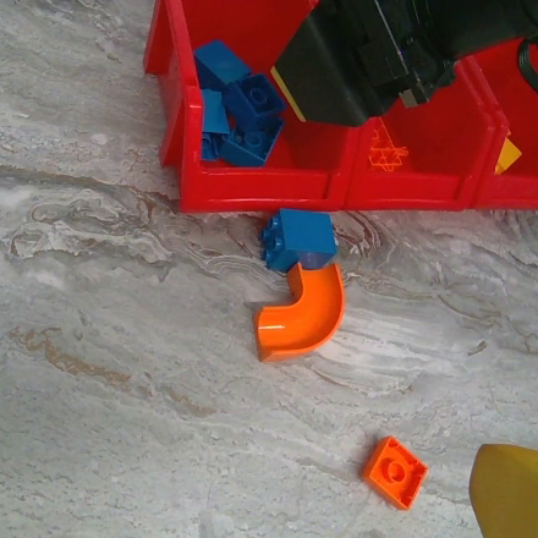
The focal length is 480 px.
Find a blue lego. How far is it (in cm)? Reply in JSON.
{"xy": [298, 237], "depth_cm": 31.8}
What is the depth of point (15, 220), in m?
0.296
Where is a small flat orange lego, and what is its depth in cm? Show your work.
Position in the image: (393, 471)
Edges: (370, 453), (418, 491)
Size in the image = √((418 − 370)² + (491 − 453)²) = 61 px
Physical size ≈ 3.6 cm
Distance from the camera = focal length × physical size / size in the image = 480 × 3.6 / 61 = 28.3 cm
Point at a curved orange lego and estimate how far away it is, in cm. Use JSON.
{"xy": [298, 314], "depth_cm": 31.5}
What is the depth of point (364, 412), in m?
0.317
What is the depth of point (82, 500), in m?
0.246
